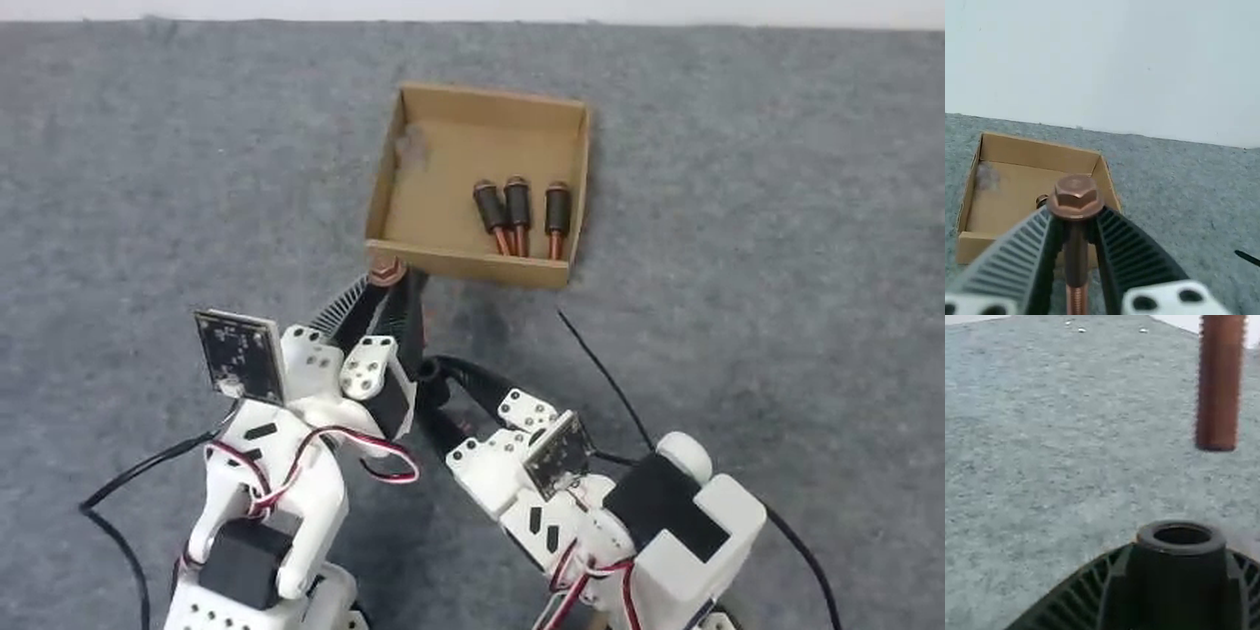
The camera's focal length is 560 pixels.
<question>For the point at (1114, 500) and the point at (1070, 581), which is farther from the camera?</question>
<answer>point at (1114, 500)</answer>
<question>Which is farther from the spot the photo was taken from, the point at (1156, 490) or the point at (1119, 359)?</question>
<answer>point at (1119, 359)</answer>
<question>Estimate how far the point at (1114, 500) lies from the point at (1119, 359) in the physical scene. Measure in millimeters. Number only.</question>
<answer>250</answer>
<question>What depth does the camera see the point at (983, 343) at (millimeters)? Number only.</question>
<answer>581</answer>
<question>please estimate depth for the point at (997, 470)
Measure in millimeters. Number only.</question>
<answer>351</answer>
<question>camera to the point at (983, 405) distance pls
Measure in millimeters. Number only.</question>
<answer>439</answer>
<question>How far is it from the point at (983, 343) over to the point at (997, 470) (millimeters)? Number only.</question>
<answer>267</answer>
